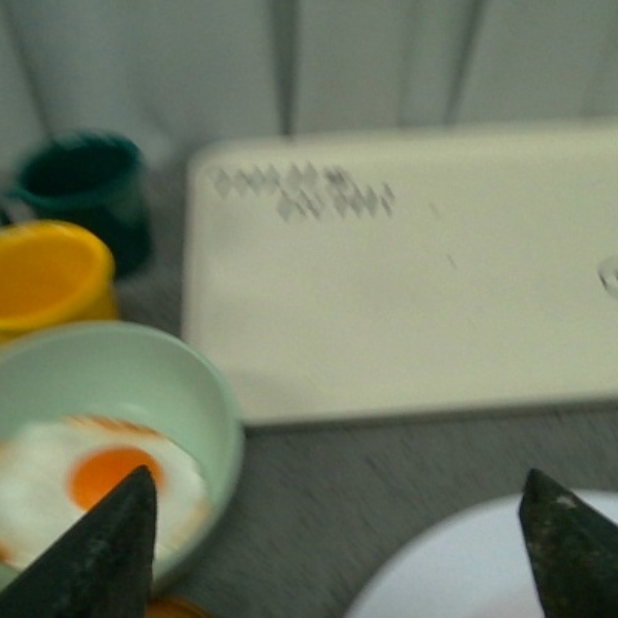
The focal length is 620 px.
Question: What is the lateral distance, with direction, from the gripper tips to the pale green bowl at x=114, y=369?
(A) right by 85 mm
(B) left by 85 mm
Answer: B

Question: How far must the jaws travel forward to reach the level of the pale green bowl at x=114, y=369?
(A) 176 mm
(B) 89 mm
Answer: A

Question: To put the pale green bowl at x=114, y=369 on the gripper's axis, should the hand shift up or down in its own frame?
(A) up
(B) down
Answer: B

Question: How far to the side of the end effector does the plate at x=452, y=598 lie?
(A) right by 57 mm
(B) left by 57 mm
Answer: A

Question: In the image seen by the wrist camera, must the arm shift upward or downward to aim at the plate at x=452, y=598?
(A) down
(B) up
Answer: A

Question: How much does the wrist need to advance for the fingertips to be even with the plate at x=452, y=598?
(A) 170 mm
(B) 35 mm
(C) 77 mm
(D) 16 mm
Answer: C

